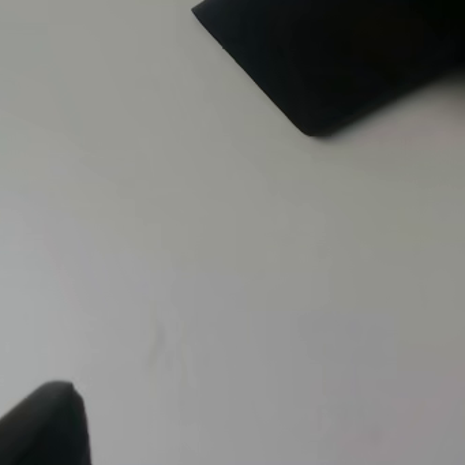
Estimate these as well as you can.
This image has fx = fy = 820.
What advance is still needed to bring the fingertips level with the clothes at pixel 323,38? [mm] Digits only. 313
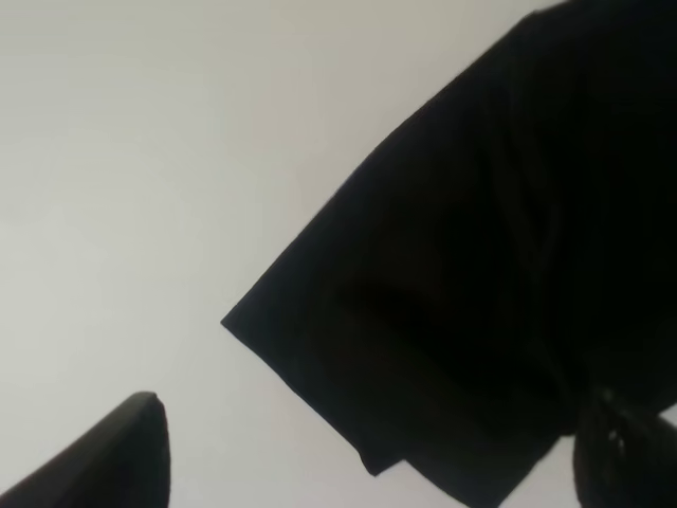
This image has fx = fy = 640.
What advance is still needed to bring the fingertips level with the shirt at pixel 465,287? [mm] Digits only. 127
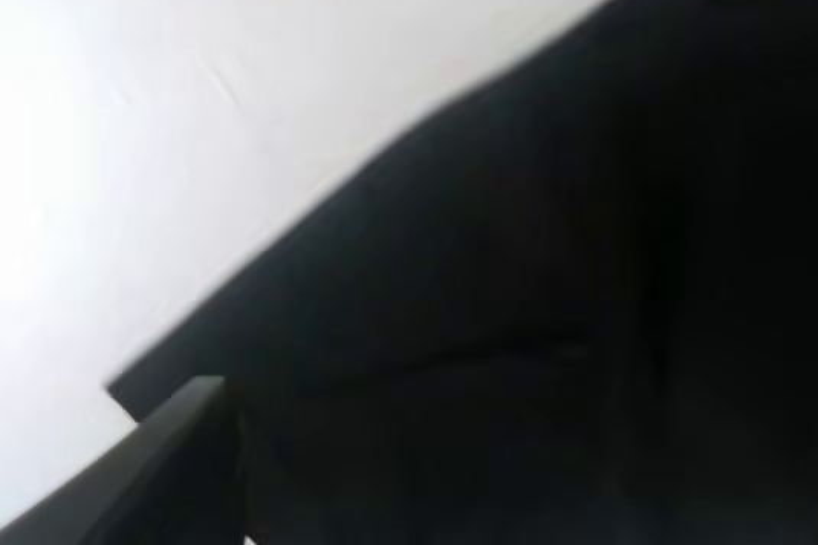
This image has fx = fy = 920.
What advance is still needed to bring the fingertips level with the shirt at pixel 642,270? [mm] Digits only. 77
